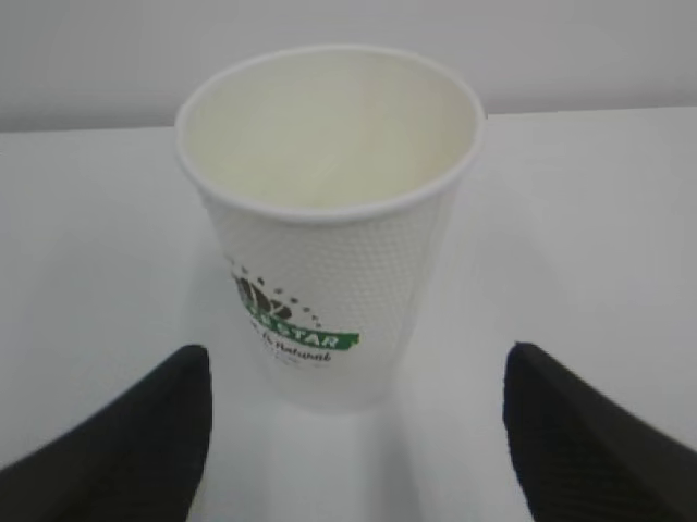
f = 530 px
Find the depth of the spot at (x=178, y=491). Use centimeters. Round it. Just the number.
9
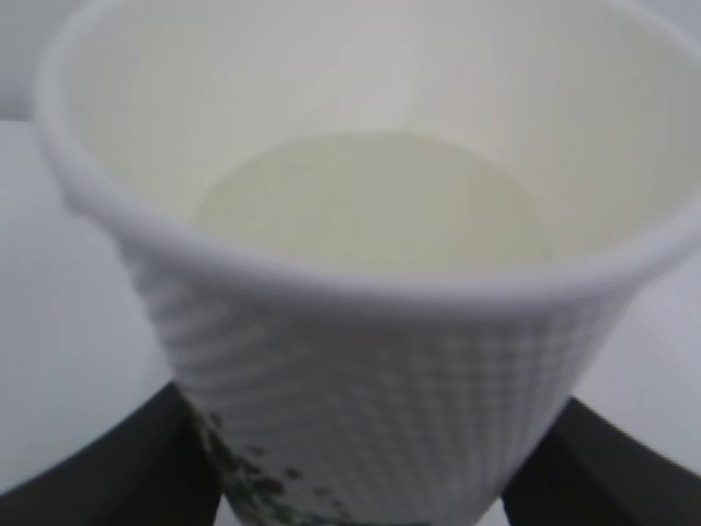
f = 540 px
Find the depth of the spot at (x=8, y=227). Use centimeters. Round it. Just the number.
21
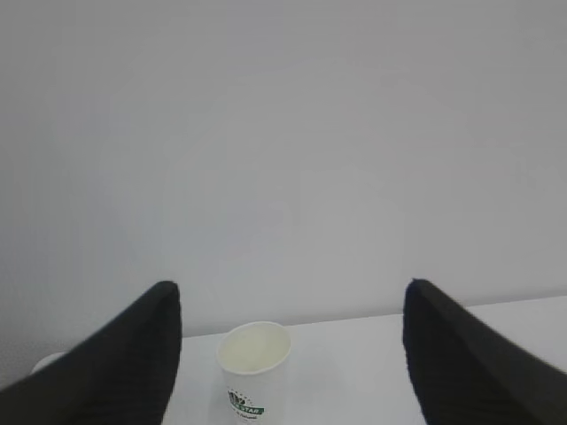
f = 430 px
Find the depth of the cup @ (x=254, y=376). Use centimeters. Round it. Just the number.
45
